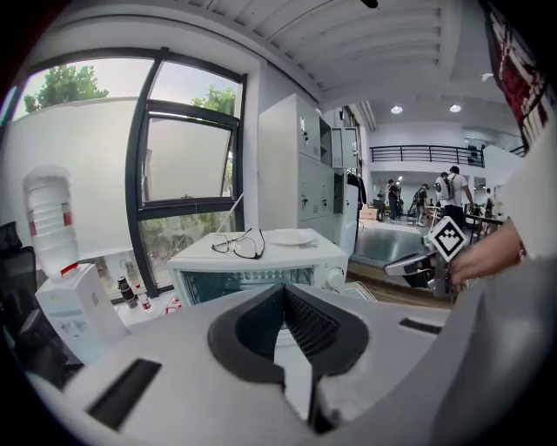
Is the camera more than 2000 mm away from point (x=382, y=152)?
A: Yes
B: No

A

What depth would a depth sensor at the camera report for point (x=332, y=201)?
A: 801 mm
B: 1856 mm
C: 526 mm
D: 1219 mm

D

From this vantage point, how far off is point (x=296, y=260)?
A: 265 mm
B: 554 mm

A

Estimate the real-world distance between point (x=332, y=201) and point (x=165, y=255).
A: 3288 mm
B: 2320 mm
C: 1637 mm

C

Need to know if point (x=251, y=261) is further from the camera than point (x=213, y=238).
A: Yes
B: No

B

